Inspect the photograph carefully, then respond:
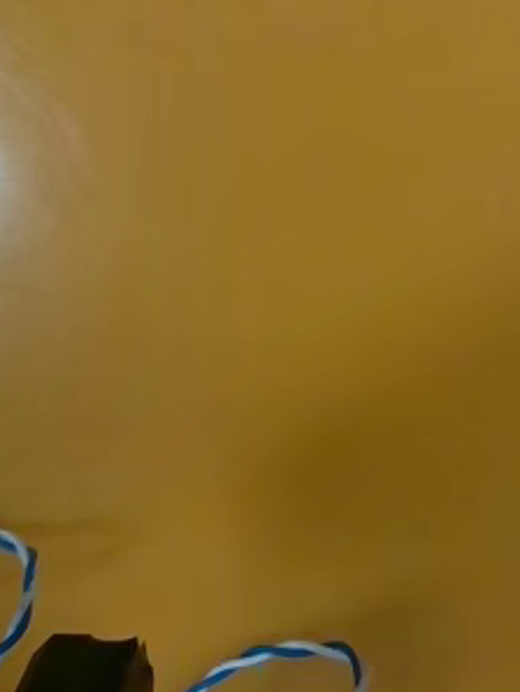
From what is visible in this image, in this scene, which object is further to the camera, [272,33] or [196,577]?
[196,577]

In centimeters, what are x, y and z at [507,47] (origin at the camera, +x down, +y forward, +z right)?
(-4.0, 11.6, 3.3)

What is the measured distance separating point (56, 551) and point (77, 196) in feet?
0.18

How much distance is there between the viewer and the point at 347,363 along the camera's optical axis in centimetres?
13.2

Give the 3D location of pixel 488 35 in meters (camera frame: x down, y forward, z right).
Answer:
(-0.041, 0.116, 0.030)

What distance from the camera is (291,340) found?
131 mm

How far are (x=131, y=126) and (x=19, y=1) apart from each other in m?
0.02

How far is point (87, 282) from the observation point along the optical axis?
0.430 feet

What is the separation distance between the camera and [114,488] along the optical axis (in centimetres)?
14.0

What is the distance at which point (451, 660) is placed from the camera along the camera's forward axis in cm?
14.5

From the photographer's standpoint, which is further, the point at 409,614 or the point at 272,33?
the point at 409,614

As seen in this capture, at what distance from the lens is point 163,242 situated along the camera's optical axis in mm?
128

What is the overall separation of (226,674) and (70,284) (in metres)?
0.07

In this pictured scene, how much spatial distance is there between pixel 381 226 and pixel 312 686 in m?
0.07

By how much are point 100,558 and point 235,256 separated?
5.0 cm

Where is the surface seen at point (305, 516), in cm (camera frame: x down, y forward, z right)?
(2.5, 14.0, 0.7)

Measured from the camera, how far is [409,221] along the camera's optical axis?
125mm

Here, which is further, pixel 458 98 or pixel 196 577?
pixel 196 577

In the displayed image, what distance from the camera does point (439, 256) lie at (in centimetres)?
12.6

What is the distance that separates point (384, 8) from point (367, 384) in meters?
0.05

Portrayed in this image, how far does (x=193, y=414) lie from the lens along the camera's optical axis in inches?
5.35
